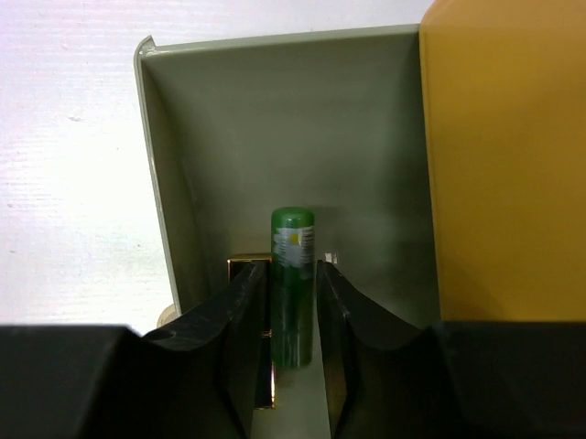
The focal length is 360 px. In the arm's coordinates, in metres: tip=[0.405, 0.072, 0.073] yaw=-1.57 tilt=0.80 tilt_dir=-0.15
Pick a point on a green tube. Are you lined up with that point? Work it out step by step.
Green tube: at (293, 293)
Spot straight below the gripper: (289, 268)
Error right in the image: about 0.000 m
Error up in the image: about -0.008 m
Image right, in the arm's axes = (cos(yaw), sin(yaw)) = (cos(-1.57), sin(-1.57)) = (0.001, -1.000)
Image up, in the arm's axes = (-sin(yaw), cos(yaw)) = (1.000, 0.001)
Move = error right * image right + error up * image up = 0.000 * (0.001, -1.000) + (-0.008) * (1.000, 0.001) = (-0.008, 0.000) m
Target = tip + move = (0.405, 0.072) + (-0.008, 0.000) = (0.397, 0.072) m
Length of the move = sqrt((-0.008)^2 + 0.000^2) = 0.008 m
Lined up (within 0.02 m)? 0.008 < 0.02, so yes
